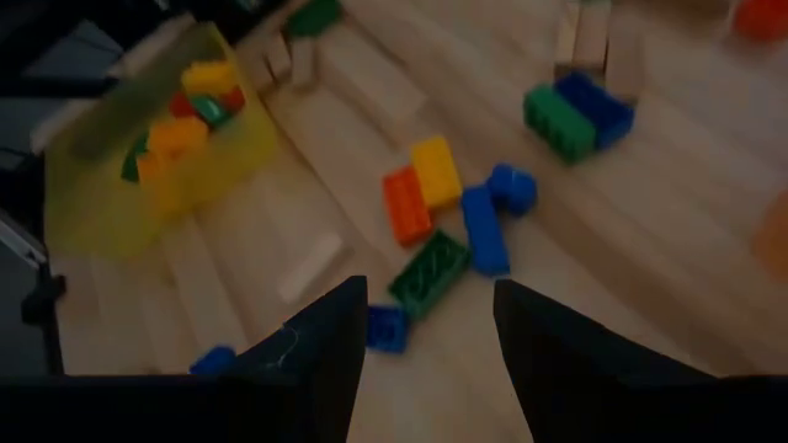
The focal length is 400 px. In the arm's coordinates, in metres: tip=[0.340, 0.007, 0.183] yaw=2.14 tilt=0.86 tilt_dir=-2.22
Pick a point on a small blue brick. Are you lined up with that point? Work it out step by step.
Small blue brick: pixel (611, 116)
Going straight down, the gripper lands at: (517, 362)
Gap right in the picture ≈ 0.091 m
Gap up in the picture ≈ 0.171 m
Picture right, in the arm's axes = (cos(yaw), sin(yaw)) = (cos(2.14), sin(2.14)) = (-0.539, 0.842)
Picture up, in the arm's axes = (-sin(yaw), cos(yaw)) = (-0.842, -0.539)
Move = gap right · picture right + gap up · picture up = 0.091 · (-0.539, 0.842) + 0.171 · (-0.842, -0.539) = (-0.193, -0.016) m
New position = tip + move = (0.340, 0.007) + (-0.193, -0.016) = (0.147, -0.009) m
Length of the move = √((-0.193)² + (-0.016)²) = 0.194 m
Lined up (within 0.02 m)? 0.194 ≥ 0.02, so no
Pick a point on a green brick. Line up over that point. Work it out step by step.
Green brick: pixel (436, 266)
Going straight down, the gripper lands at: (517, 362)
Gap right in the picture ≈ -0.049 m
Gap up in the picture ≈ 0.068 m
Picture right, in the arm's axes = (cos(yaw), sin(yaw)) = (cos(2.14), sin(2.14)) = (-0.539, 0.842)
Picture up, in the arm's axes = (-sin(yaw), cos(yaw)) = (-0.842, -0.539)
Move = gap right · picture right + gap up · picture up = -0.049 · (-0.539, 0.842) + 0.068 · (-0.842, -0.539) = (-0.031, -0.078) m
New position = tip + move = (0.340, 0.007) + (-0.031, -0.078) = (0.309, -0.071) m
Length of the move = √((-0.031)² + (-0.078)²) = 0.084 m
Already lined up (within 0.02 m)? 0.084 ≥ 0.02, so no
